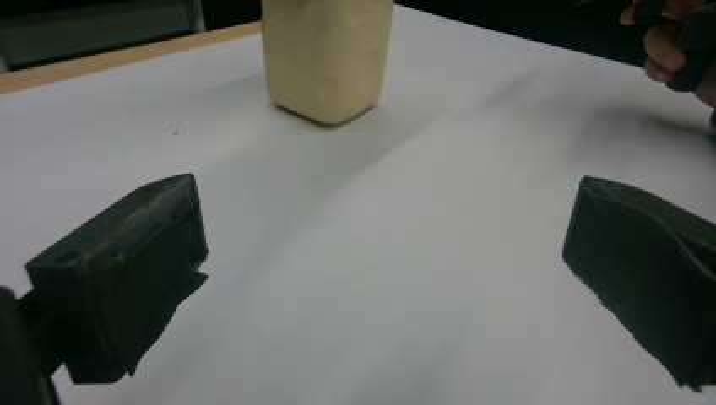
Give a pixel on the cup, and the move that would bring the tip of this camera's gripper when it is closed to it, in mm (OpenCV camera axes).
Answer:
[328, 54], offset (-31, -106, 144)

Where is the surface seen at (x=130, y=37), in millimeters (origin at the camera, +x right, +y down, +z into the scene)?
(-949, -690, 1518)

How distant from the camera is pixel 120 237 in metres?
0.063

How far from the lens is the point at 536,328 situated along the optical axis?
0.576 feet

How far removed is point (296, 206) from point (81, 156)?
15.3 cm

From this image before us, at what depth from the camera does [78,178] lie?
22.8 cm

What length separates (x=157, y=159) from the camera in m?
0.249

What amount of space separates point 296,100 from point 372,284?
6.79 inches

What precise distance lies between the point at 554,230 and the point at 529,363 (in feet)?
0.329

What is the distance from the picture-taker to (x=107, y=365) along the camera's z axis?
2.37 inches

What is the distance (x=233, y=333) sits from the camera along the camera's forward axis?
6.28 inches

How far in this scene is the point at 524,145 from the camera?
0.308m

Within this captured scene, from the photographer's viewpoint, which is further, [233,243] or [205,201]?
[205,201]

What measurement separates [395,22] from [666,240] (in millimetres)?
570

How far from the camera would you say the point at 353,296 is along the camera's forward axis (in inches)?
7.10

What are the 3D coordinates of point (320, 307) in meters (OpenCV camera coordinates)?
(-0.018, 0.050, 0.174)

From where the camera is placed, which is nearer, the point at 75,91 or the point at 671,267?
the point at 671,267

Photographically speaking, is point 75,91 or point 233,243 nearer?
point 233,243
